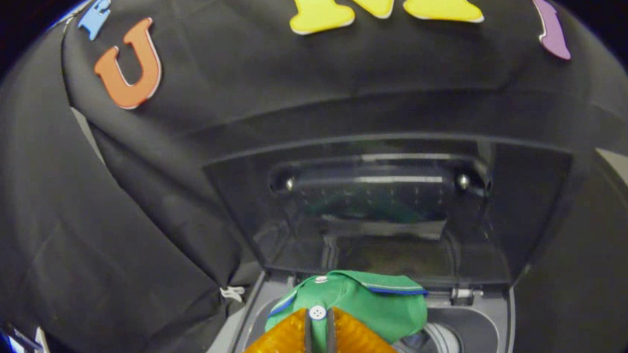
What's the distance between the spot at pixel [359, 51] and the spot at pixel [221, 47], in centimeters? 28.0 cm
Say which is nearer to the lens: the spot at pixel [169, 307] or the spot at pixel [223, 124]. The spot at pixel [223, 124]
Based on this photo, what's the distance between the spot at pixel [504, 301] and the spot at pixel [169, 307], in centimeters? 113.8 cm
